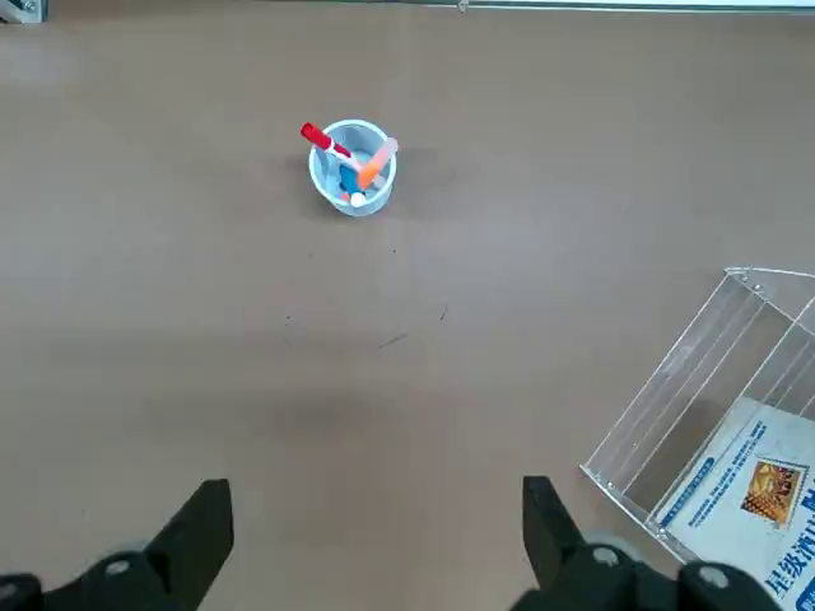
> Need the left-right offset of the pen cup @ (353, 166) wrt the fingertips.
2.1 inches to the left to line up with the pen cup @ (353, 166).
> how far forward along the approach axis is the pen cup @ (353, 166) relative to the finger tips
15.8 inches along the approach axis.
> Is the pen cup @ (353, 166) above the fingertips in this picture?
Yes.
